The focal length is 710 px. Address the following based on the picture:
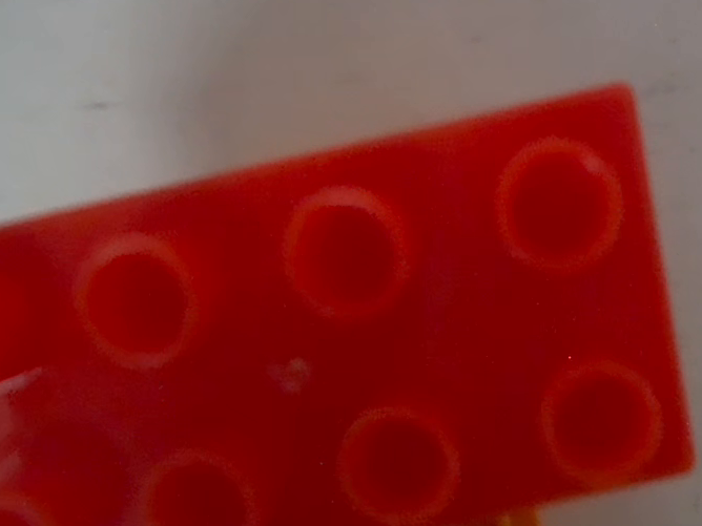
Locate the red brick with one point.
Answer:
(285, 343)

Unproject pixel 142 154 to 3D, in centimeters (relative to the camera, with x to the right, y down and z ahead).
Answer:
(-2.5, -1.3, 10.3)

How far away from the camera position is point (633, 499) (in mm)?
96

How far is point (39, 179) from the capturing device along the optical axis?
0.347 feet

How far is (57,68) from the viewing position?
0.104 metres

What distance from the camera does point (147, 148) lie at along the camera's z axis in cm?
10.3

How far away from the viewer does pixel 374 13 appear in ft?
0.311

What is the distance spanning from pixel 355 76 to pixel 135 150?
0.030 m

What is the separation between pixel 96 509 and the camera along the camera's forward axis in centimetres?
6.4

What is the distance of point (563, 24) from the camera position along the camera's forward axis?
9.0 centimetres

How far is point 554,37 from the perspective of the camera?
3.56 inches

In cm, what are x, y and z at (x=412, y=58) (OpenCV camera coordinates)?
(0.9, -2.5, 9.4)

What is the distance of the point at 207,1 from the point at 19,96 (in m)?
0.027
